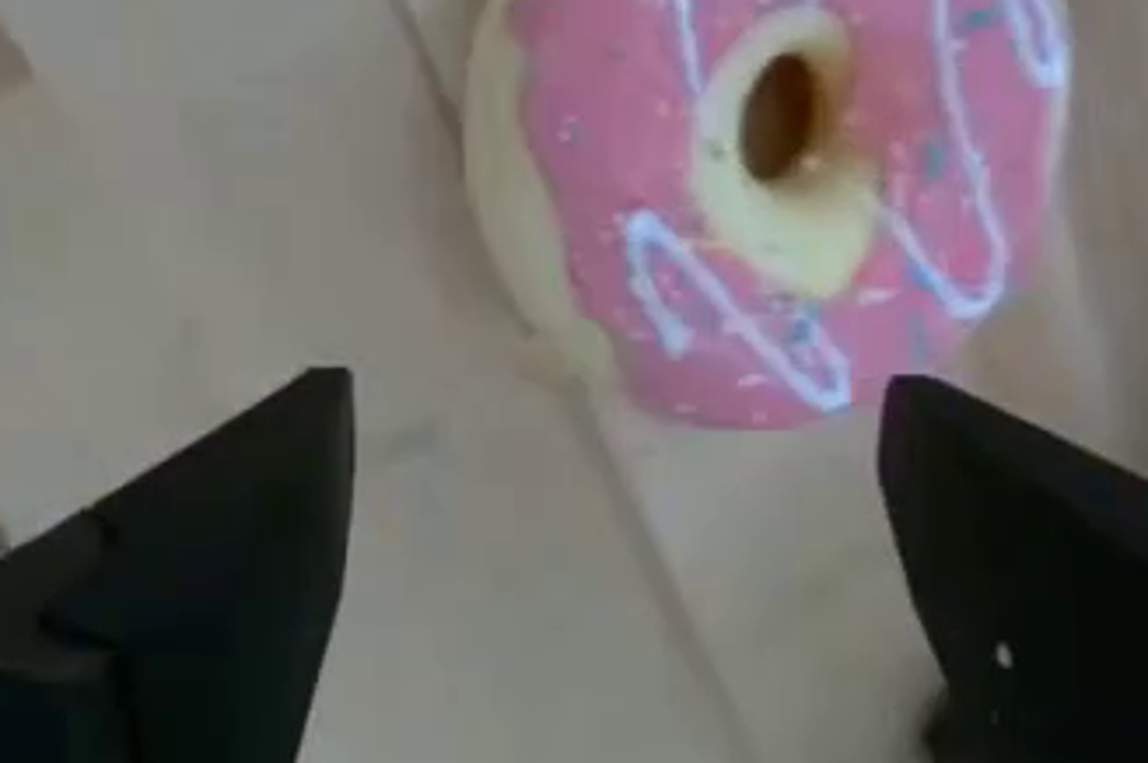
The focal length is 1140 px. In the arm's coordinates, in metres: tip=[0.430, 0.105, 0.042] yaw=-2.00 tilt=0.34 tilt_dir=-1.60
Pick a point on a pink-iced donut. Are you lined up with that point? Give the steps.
Pink-iced donut: pixel (768, 64)
Where the gripper would land: (512, 310)
Error right in the picture: about 0.033 m
Error up in the picture: about 0.031 m
Picture right, in the arm's axes = (cos(yaw), sin(yaw)) = (cos(-2.00), sin(-2.00)) = (-0.416, -0.909)
Picture up, in the arm's axes = (-sin(yaw), cos(yaw)) = (0.909, -0.416)
Move = error right * picture right + error up * picture up = 0.033 * (-0.416, -0.909) + 0.031 * (0.909, -0.416) = (0.014, -0.043) m
New position = tip + move = (0.430, 0.105) + (0.014, -0.043) = (0.444, 0.062) m
Length of the move = sqrt(0.014^2 + (-0.043)^2) = 0.045 m
Lined up (within 0.02 m)? 0.045 >= 0.02, so no
